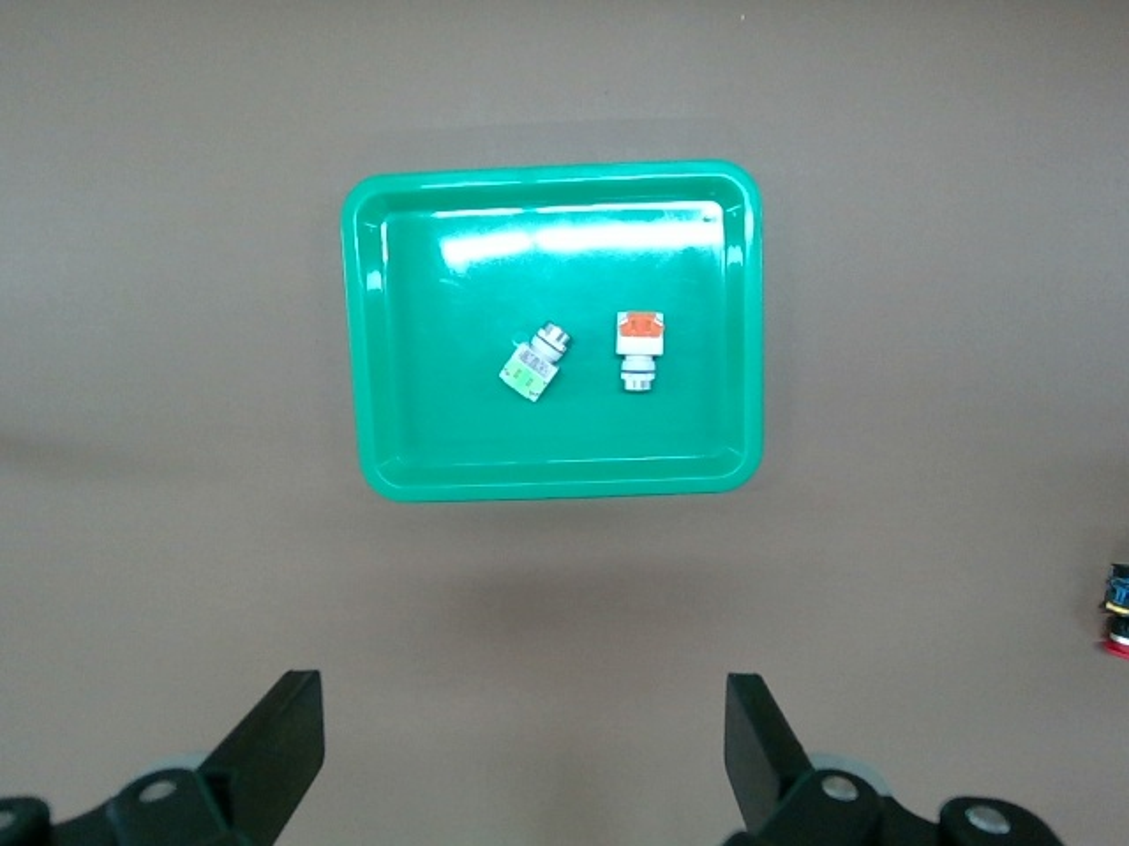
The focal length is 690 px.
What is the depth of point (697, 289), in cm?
56.6
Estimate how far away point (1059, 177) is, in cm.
54.8
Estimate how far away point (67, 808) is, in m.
0.641
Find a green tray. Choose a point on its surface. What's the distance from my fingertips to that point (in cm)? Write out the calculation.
Where the fingertips would meet: at (527, 688), depth ≈ 16.4 cm
Green tray: at (464, 259), depth ≈ 56.9 cm
Ahead = object depth - fingertip depth = 56.9 - 16.4 = 40.5 cm
Right of the fingertips ≈ -7.7 cm
Down from the fingertips ≈ -20.4 cm
Straight-line distance = sqrt(ahead^2 + right^2 + down^2) = sqrt(40.5^2 + (-7.7)^2 + (-20.4)^2) = 46.0 cm
